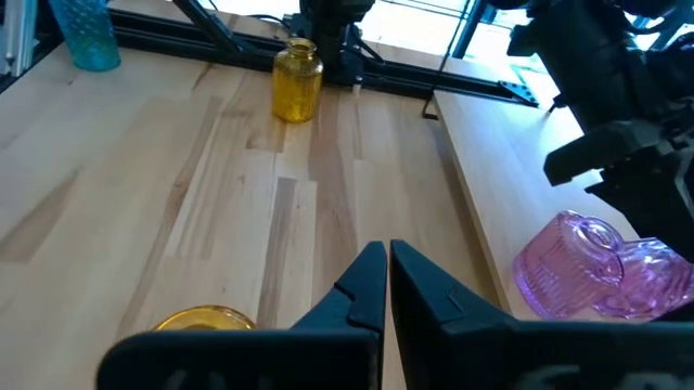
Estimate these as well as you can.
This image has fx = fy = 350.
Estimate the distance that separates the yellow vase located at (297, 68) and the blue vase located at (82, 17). About 26.2 cm, straight-line.
